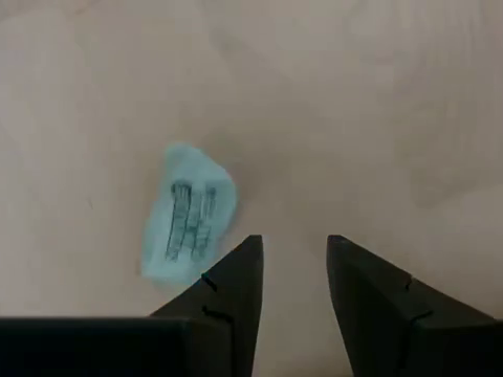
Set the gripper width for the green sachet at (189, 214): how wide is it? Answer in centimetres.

Probably around 3.3 cm.

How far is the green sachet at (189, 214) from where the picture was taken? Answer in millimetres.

It's roughly 139 mm from the lens.

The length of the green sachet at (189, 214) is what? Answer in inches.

That's around 2.3 in.

